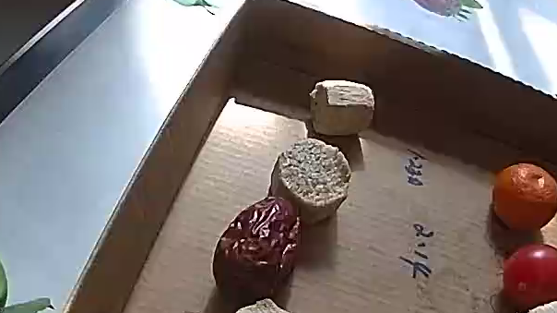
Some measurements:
(1) What gripper opening do I need for the red date? Reply in plain English.
Solution: That'd be about 2.8 cm.
(2) Say the depth of the red date. Reply in plain English.
Solution: The camera is 19.4 cm from the red date.
(3) how big is the red date lengthwise
Reply in plain English.
Solution: I'd put the red date at 4.0 cm.
